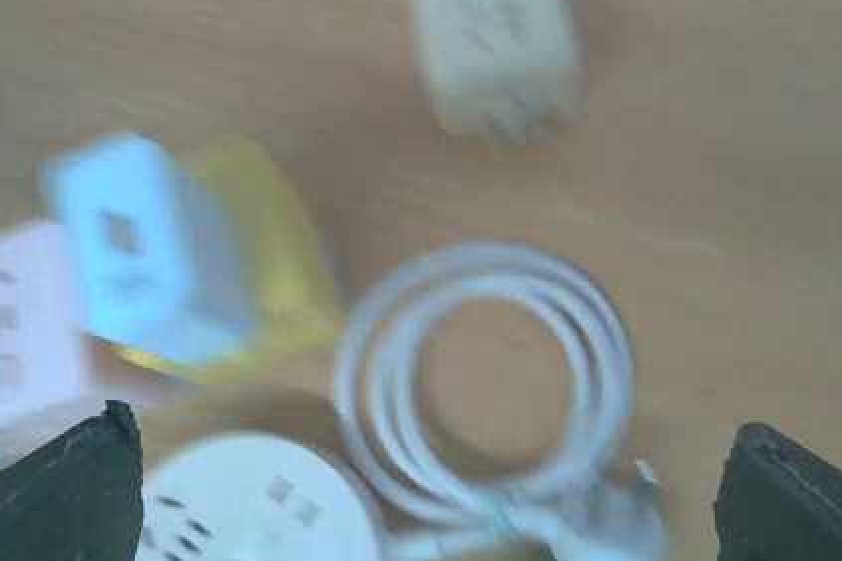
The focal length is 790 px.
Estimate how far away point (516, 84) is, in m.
0.297
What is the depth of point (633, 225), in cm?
31.5
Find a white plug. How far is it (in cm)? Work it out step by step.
Position in the image: (494, 32)
Endpoints: (418, 54), (571, 26)
Apparent span = sqrt((571 - 418)^2 + (54 - 26)^2) = 156 px
Physical span: about 5.7 cm
Distance = focal length * physical span / apparent span = 790 * 5.7 / 156 = 28.9 cm
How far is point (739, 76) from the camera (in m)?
0.331
